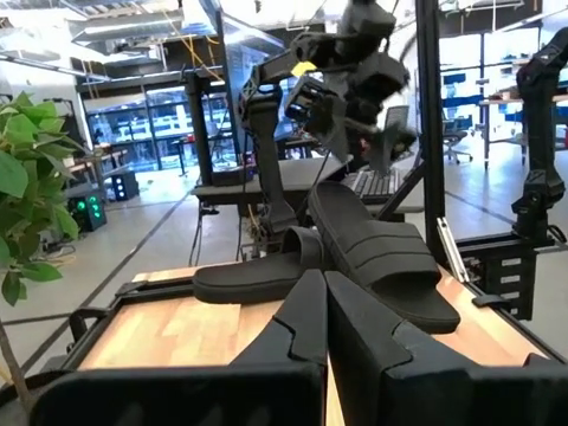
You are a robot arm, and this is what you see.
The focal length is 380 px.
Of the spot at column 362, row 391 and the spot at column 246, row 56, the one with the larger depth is the spot at column 246, row 56.
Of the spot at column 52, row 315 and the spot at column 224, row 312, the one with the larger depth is the spot at column 52, row 315.
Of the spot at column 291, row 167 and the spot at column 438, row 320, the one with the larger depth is the spot at column 291, row 167.
